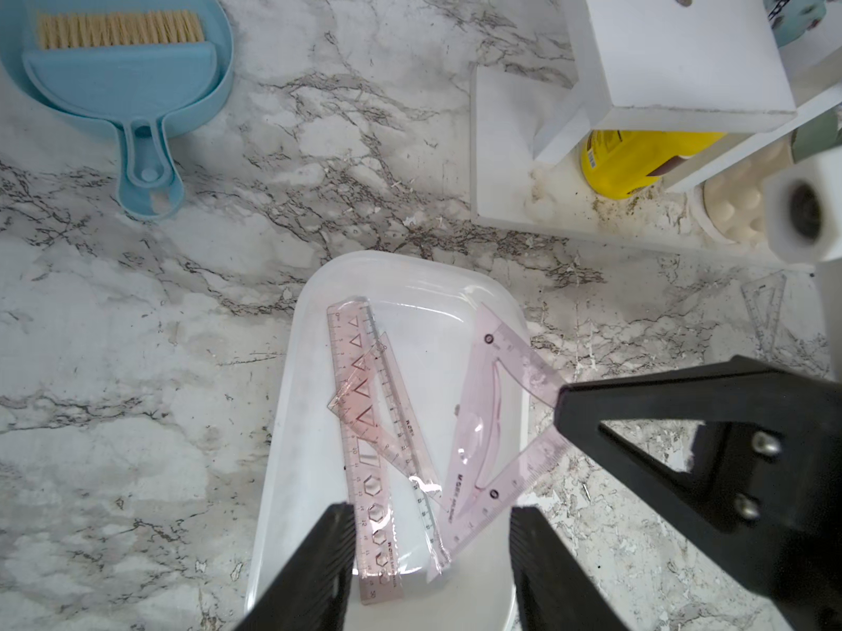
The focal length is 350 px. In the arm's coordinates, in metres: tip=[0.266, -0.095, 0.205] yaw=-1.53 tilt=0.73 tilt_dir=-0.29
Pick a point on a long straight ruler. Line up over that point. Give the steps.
Long straight ruler: pixel (367, 433)
Going straight down, the gripper lands at: (362, 444)
Offset right in the image: about 0.003 m
Offset up in the image: about 0.008 m
Image right, in the arm's axes = (cos(yaw), sin(yaw)) = (cos(-1.53), sin(-1.53)) = (0.041, -0.999)
Image up, in the arm's axes = (-sin(yaw), cos(yaw)) = (0.999, 0.041)
Move = offset right * image right + offset up * image up = 0.003 * (0.041, -0.999) + 0.008 * (0.999, 0.041) = (0.008, -0.003) m
New position = tip + move = (0.266, -0.095) + (0.008, -0.003) = (0.274, -0.098) m
Length of the move = sqrt(0.008^2 + (-0.003)^2) = 0.009 m
Lined up to begin with (within 0.02 m)? 0.009 < 0.02, so yes
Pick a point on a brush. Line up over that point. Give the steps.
Brush: pixel (112, 70)
Going straight down, the gripper lands at: (362, 444)
Offset right in the image: about -0.192 m
Offset up in the image: about 0.252 m
Image right, in the arm's axes = (cos(yaw), sin(yaw)) = (cos(-1.53), sin(-1.53)) = (0.041, -0.999)
Image up, in the arm's axes = (-sin(yaw), cos(yaw)) = (0.999, 0.041)
Move = offset right * image right + offset up * image up = -0.192 * (0.041, -0.999) + 0.252 * (0.999, 0.041) = (0.244, 0.202) m
New position = tip + move = (0.266, -0.095) + (0.244, 0.202) = (0.510, 0.107) m
Length of the move = sqrt(0.244^2 + 0.202^2) = 0.317 m
Lined up to begin with (within 0.02 m)? 0.317 >= 0.02, so no
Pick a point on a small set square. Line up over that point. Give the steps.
Small set square: pixel (386, 405)
Going straight down, the gripper lands at: (362, 444)
Offset right in the image: about 0.018 m
Offset up in the image: about 0.027 m
Image right, in the arm's axes = (cos(yaw), sin(yaw)) = (cos(-1.53), sin(-1.53)) = (0.041, -0.999)
Image up, in the arm's axes = (-sin(yaw), cos(yaw)) = (0.999, 0.041)
Move = offset right * image right + offset up * image up = 0.018 * (0.041, -0.999) + 0.027 * (0.999, 0.041) = (0.028, -0.017) m
New position = tip + move = (0.266, -0.095) + (0.028, -0.017) = (0.294, -0.112) m
Length of the move = sqrt(0.028^2 + (-0.017)^2) = 0.033 m
Lined up to begin with (within 0.02 m)? 0.033 >= 0.02, so no
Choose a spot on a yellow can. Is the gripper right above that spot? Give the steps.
Yellow can: pixel (632, 163)
Going straight down, the gripper lands at: (362, 444)
Offset right in the image: about 0.219 m
Offset up in the image: about 0.222 m
Image right, in the arm's axes = (cos(yaw), sin(yaw)) = (cos(-1.53), sin(-1.53)) = (0.041, -0.999)
Image up, in the arm's axes = (-sin(yaw), cos(yaw)) = (0.999, 0.041)
Move = offset right * image right + offset up * image up = 0.219 * (0.041, -0.999) + 0.222 * (0.999, 0.041) = (0.231, -0.210) m
New position = tip + move = (0.266, -0.095) + (0.231, -0.210) = (0.497, -0.305) m
Length of the move = sqrt(0.231^2 + (-0.210)^2) = 0.312 m
Lined up (within 0.02 m)? 0.312 >= 0.02, so no
